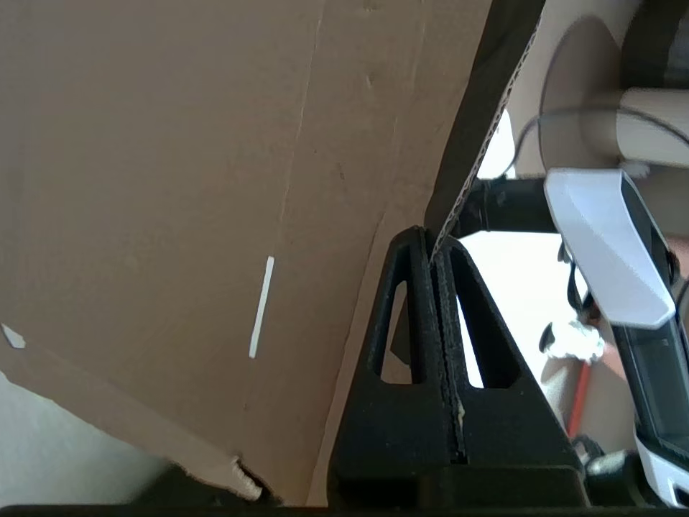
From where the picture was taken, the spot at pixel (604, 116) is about 114.8 cm away.
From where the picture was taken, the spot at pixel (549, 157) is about 106.2 cm away.
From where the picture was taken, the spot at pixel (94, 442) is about 61.1 cm away.
